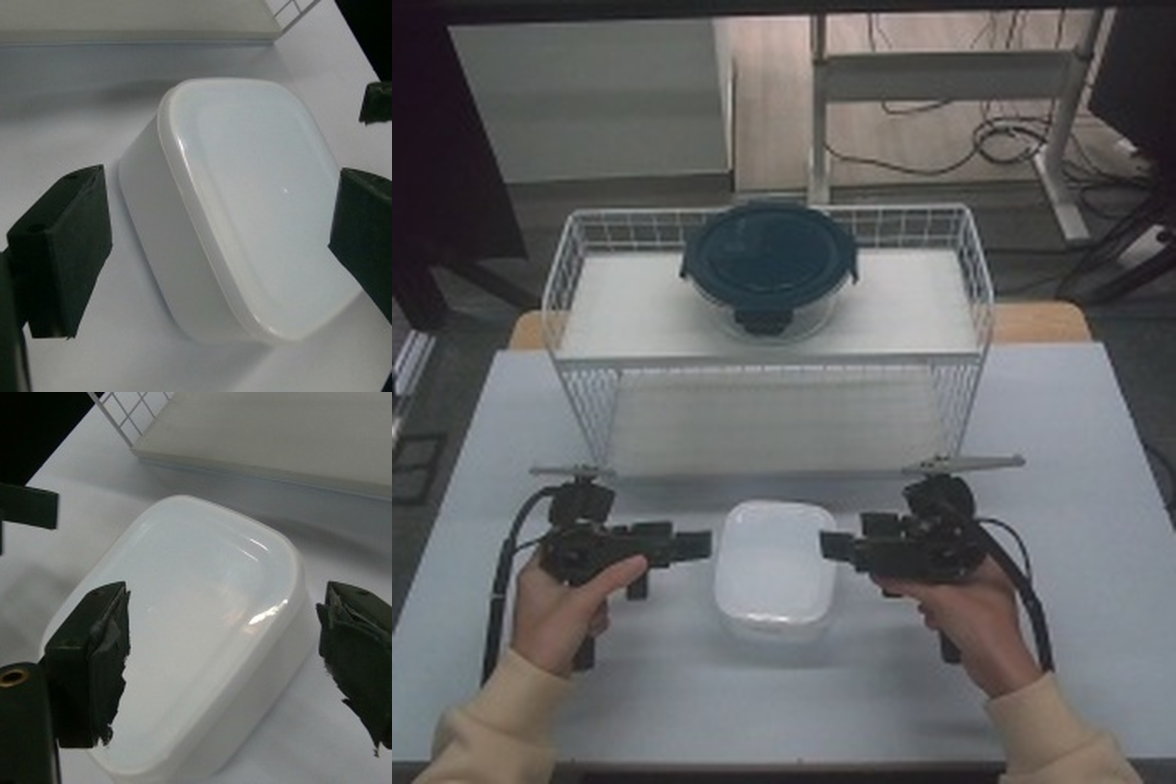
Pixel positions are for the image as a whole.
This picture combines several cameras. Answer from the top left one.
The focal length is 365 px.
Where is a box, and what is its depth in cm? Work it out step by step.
Location: (243, 201)
Edges: (193, 82), (290, 342)
Span in the image = √((290 − 193)² + (342 − 82)²) = 278 px
True span ≈ 11.8 cm
Depth = focal length × true span / span in the image = 365 × 11.8 / 278 = 15.5 cm
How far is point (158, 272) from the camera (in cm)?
18.4
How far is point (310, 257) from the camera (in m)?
0.17
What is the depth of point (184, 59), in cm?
27.1
